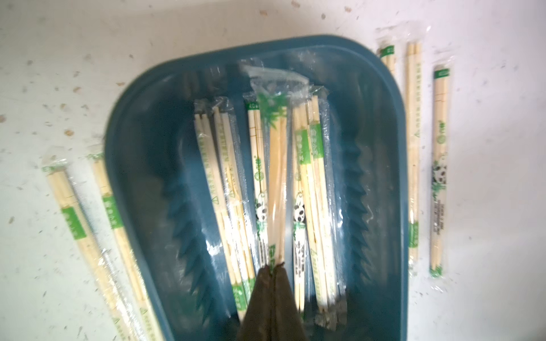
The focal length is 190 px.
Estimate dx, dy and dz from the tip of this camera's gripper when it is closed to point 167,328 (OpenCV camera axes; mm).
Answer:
(-66, 43, 24)

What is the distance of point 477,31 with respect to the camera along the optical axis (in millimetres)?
166

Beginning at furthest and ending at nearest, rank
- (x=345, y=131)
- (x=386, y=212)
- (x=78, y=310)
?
1. (x=78, y=310)
2. (x=345, y=131)
3. (x=386, y=212)

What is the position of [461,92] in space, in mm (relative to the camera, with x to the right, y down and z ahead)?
(175, -66, 176)

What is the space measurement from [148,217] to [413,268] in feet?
0.858

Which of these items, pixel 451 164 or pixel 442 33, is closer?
pixel 442 33

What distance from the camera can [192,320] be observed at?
0.473 feet

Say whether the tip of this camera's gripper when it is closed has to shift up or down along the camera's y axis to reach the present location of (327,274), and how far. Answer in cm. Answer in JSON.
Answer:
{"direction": "down", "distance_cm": 4.7}

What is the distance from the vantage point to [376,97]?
11.3cm

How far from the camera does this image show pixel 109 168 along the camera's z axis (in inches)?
3.80

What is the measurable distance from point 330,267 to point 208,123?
167 mm

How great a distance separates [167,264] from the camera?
0.126 metres

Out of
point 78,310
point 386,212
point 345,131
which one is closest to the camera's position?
point 386,212

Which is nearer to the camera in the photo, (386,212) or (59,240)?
(386,212)

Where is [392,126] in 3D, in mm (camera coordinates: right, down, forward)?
(70, -23, 111)

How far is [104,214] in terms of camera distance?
0.543ft

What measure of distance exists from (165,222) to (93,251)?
0.339 feet

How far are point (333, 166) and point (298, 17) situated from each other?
0.116m

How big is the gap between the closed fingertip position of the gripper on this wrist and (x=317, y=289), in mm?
123

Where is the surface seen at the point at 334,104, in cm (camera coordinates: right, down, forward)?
(5.0, -4.8, 15.2)

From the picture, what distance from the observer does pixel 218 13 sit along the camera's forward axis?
0.144 meters

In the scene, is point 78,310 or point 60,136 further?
point 78,310

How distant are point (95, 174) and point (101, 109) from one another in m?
0.051

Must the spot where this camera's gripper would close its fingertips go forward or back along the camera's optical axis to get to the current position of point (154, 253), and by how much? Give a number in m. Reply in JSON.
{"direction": "forward", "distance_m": 0.021}

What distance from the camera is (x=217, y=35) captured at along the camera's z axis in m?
0.146

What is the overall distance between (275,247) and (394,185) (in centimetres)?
8.5

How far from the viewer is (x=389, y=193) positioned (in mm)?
128
